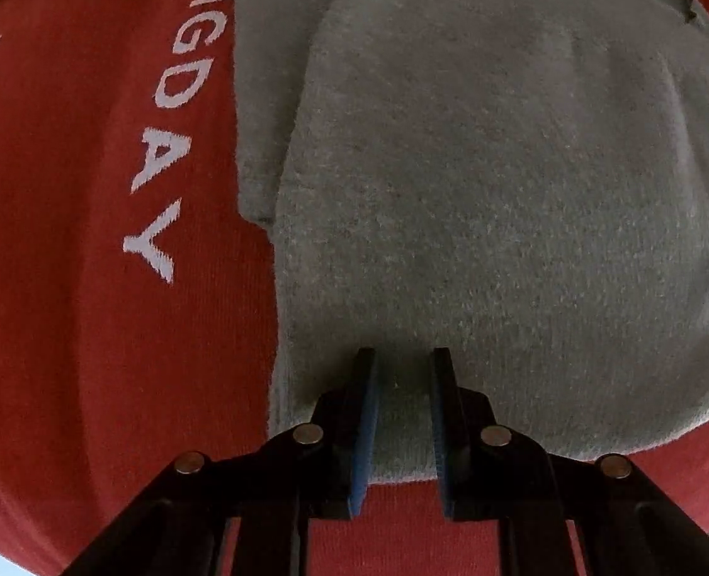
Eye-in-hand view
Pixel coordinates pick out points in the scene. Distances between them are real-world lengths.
Q1. How far would I have to move to get from point 332,34 to point 364,313 in a straight line?
A1. 10.1 centimetres

Q2. Between point 573,49 and point 535,231, what's the distance?
A2. 9.0 centimetres

Q3. Camera distance of point 364,313?
A3. 12.2 centimetres

Q4. need distance point 305,353 to point 194,160
A4. 9.7 centimetres

Q5. So how far away from us is point 558,147 in this picture?
A5. 12.0 centimetres

Q6. I'd like to know which is nearer the camera: point 194,160 or point 305,353.
A6. Point 305,353

Q7. What depth would a depth sensor at the camera report for point 573,49?
A7. 12.6 centimetres

Q8. How far does the camera sit from point 535,231?
A8. 12.0 centimetres

